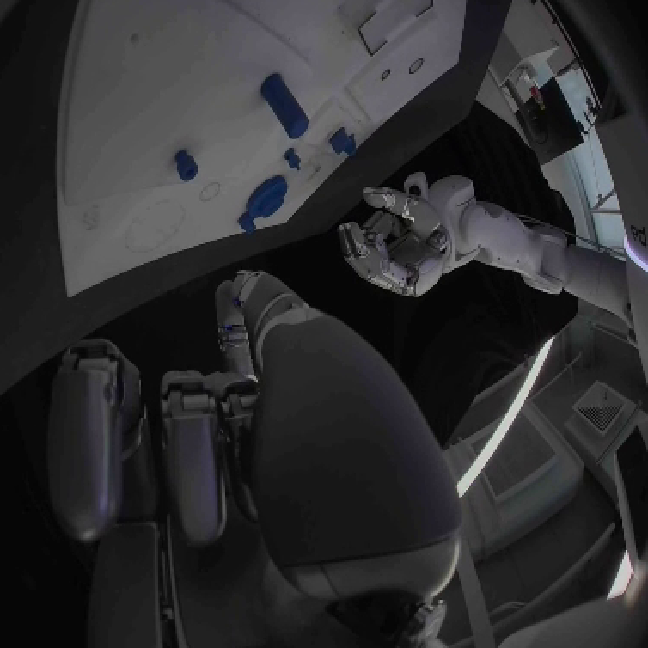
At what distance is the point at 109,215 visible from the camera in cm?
11.4

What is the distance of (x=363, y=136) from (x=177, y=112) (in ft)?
1.001

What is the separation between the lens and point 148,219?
15.5cm

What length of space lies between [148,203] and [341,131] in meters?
0.226

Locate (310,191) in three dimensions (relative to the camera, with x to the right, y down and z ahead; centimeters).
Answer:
(-2.0, -19.3, 39.7)

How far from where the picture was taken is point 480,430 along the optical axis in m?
2.680

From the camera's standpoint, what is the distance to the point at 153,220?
16.3cm

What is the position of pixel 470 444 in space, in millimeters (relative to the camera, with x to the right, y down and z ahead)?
(1997, 1215, 2619)

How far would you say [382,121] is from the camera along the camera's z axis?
310mm

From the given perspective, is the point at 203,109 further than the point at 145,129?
Yes

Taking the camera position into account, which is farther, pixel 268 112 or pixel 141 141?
pixel 268 112

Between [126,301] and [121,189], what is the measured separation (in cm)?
19.6

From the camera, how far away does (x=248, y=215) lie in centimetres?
28.9

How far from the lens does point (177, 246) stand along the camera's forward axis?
230 mm

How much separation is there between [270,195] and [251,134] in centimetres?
11.5

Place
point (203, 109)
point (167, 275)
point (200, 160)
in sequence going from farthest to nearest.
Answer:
1. point (167, 275)
2. point (200, 160)
3. point (203, 109)

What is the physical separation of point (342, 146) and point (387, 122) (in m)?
0.144

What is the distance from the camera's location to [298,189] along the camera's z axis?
0.352 m

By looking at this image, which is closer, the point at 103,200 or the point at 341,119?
the point at 103,200

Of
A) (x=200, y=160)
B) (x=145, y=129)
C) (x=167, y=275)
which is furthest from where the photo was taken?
(x=167, y=275)

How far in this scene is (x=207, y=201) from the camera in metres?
0.206

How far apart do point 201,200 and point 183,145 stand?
0.090m

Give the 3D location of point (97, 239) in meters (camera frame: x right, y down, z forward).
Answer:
(-0.172, -0.059, 0.118)
